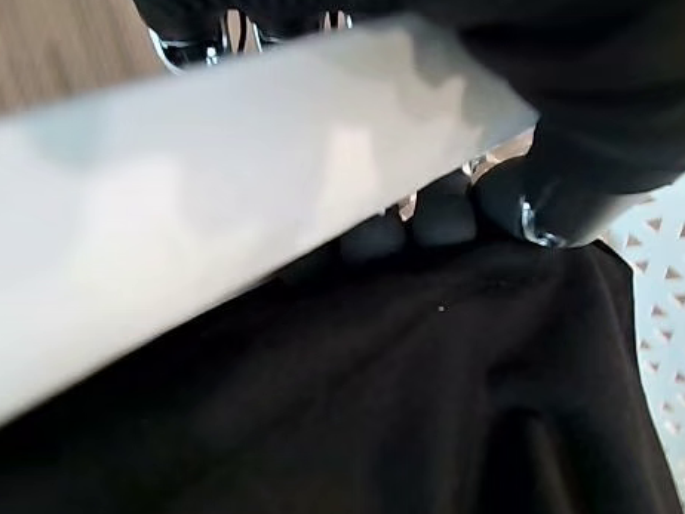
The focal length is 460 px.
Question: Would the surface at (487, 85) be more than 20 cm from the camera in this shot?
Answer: no

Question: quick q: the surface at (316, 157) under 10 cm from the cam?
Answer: yes

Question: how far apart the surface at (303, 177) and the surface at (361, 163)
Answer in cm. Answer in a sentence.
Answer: The distance of the surface at (303, 177) from the surface at (361, 163) is about 1.2 cm.

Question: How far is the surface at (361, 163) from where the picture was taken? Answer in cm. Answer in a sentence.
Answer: From where the picture was taken, the surface at (361, 163) is about 8.5 cm away.

